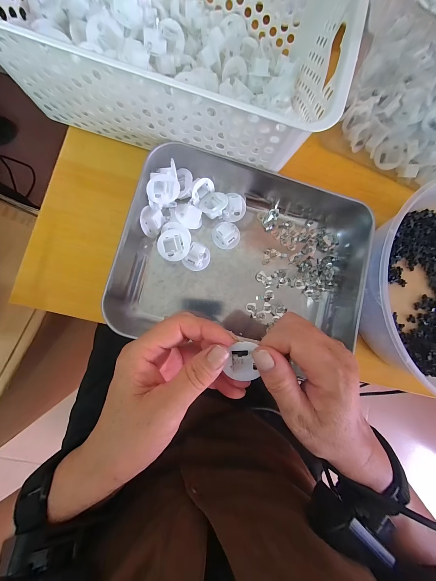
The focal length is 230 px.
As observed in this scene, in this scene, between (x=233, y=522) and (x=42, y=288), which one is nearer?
(x=233, y=522)

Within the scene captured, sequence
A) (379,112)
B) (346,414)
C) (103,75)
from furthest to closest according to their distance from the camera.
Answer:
(379,112)
(103,75)
(346,414)

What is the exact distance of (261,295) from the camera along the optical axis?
272 millimetres

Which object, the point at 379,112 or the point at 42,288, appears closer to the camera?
the point at 42,288

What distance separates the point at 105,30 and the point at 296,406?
0.356 metres

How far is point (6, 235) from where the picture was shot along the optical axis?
0.307m

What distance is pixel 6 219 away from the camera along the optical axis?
1.010 feet

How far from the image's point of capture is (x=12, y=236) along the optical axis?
0.311m

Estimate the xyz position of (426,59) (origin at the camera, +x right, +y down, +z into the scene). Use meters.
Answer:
(0.239, -0.264, 0.265)

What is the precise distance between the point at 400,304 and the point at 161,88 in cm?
34.6

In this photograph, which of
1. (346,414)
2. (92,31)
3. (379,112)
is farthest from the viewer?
(379,112)

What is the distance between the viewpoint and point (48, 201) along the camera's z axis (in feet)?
0.827

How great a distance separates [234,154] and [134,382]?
0.224 m

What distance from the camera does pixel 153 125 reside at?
0.217 metres

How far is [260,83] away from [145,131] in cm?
16.4

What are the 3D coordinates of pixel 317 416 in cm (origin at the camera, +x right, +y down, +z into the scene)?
(6.4, 8.1, 14.9)

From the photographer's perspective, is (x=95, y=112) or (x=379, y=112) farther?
(x=379, y=112)

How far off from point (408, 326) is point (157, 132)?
36.8 centimetres

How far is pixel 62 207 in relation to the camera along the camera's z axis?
252mm

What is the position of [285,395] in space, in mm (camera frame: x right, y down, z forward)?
(44, 68, 151)

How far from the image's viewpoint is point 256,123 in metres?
0.186

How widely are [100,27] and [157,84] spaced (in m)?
0.111

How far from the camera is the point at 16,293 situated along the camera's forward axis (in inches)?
9.56
